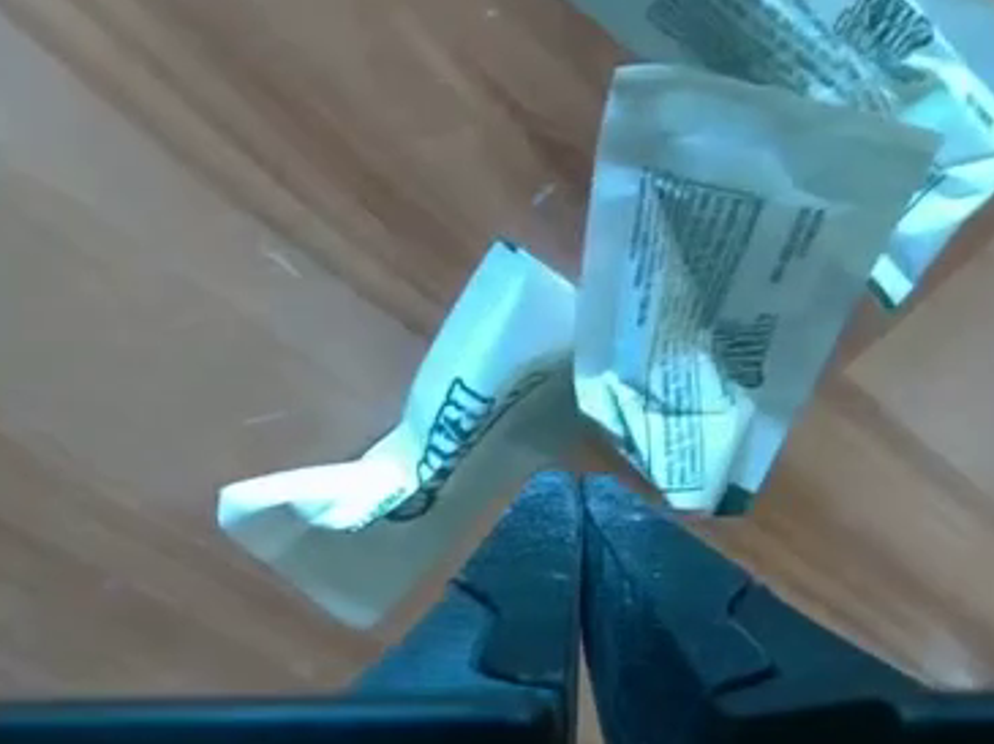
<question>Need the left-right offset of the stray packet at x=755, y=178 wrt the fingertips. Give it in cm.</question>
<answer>right: 1.6 centimeters</answer>
